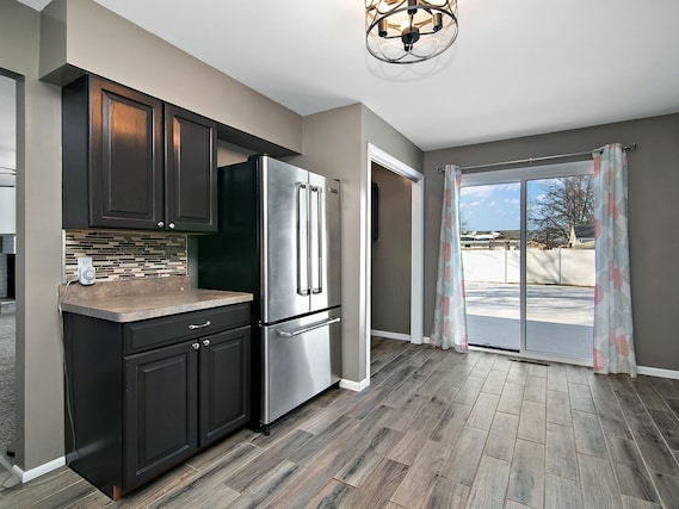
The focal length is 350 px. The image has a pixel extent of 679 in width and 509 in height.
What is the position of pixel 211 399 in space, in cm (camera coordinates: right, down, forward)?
(-76, 87, 211)

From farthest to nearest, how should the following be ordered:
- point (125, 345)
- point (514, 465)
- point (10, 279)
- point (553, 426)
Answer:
point (10, 279)
point (553, 426)
point (514, 465)
point (125, 345)

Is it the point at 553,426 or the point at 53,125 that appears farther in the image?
the point at 553,426

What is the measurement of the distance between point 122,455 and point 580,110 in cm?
428

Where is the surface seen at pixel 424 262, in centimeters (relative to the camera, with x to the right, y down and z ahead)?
(112, 11, 458)

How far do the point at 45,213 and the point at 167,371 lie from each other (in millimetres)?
1089

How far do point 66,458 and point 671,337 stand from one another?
16.1 ft

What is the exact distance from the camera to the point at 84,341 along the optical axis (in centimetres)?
188

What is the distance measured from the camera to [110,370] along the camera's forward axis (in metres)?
1.73

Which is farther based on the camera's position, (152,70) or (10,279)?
(10,279)

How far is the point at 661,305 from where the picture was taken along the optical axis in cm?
333

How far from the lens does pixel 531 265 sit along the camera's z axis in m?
4.01

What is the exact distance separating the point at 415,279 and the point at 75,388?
3581mm

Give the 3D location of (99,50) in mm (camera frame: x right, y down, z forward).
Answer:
(-1267, -1080, 1878)

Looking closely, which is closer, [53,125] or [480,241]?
[53,125]

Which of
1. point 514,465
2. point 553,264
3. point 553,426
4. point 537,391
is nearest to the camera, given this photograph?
point 514,465

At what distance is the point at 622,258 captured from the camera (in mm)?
3341

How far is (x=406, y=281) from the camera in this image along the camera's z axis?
476 centimetres

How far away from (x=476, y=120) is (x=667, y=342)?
9.28ft

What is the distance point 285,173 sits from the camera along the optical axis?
252 centimetres

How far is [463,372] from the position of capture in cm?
351

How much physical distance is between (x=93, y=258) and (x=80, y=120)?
31.4 inches

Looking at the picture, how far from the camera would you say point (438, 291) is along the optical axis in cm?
431
